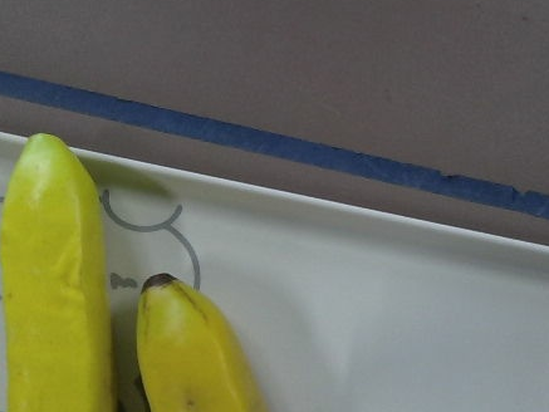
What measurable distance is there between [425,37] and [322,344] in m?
0.14

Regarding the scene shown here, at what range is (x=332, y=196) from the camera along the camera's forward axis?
0.764ft

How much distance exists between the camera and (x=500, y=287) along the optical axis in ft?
0.74

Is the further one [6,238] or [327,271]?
[327,271]

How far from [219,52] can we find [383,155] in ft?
0.27

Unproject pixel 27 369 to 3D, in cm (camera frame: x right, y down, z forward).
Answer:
(-7.8, 5.1, 18.8)

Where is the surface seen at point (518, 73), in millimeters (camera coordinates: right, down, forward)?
(104, -56, 244)

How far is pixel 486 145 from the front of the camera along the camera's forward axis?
238 millimetres

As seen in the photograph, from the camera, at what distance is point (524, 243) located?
0.730 feet

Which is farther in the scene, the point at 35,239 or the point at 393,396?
the point at 393,396

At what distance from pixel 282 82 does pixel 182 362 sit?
119 mm

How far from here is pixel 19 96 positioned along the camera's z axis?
239 millimetres

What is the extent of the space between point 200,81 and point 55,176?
73 mm

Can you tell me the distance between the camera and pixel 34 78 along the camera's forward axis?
0.24 m

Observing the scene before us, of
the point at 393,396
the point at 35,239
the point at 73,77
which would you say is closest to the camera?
the point at 35,239

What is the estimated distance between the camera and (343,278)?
0.741ft

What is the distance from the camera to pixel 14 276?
193 mm

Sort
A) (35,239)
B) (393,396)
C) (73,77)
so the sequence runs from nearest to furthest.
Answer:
(35,239), (393,396), (73,77)

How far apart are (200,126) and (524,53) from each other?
141mm

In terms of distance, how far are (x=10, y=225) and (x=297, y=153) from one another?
10.8 cm

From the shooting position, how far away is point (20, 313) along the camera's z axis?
0.625 ft

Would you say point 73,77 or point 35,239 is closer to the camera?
point 35,239

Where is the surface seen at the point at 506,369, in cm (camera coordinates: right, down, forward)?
(8.8, 6.2, 22.1)
